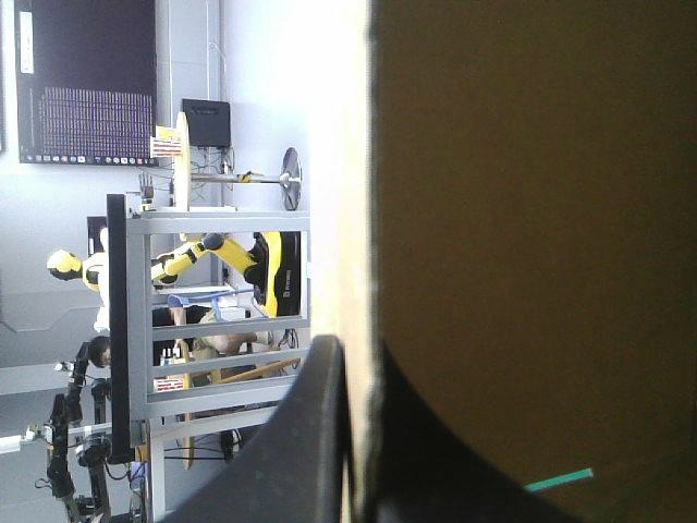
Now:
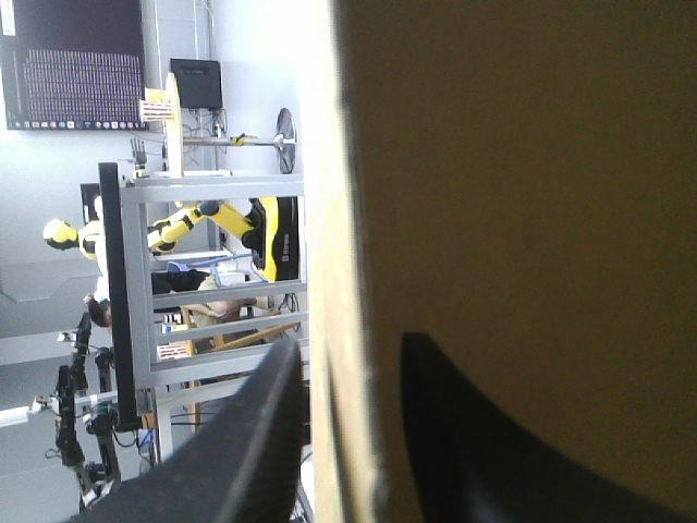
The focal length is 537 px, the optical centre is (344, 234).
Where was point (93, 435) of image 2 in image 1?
[84, 467]
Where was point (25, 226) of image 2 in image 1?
[30, 256]
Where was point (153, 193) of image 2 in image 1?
[158, 225]
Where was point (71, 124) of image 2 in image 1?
[82, 159]
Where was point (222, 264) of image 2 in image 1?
[223, 299]
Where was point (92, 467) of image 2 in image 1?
[81, 501]
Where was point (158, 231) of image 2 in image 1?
[161, 264]
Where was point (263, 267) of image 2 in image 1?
[264, 302]
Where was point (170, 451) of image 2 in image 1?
[162, 486]
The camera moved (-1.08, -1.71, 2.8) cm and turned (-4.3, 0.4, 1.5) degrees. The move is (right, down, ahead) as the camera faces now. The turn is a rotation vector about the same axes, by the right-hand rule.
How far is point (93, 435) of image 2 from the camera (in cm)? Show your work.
Match in image 1: (84, 467)
Lens distortion: small
Corrected for the turn = (84, 467) rotated by (4.3, -0.4, -1.5) degrees = (93, 428)
Disparity in y = 428 - 435 = -7 px, too small to triangulate
Estimated depth ~ 200.4 cm
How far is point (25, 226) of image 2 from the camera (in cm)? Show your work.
Match in image 1: (30, 256)
Lens distortion: small
Corrected for the turn = (30, 256) rotated by (4.3, -0.4, -1.5) degrees = (25, 224)
Disparity in y = 224 - 226 = -2 px, too small to triangulate
Estimated depth ~ 524.7 cm
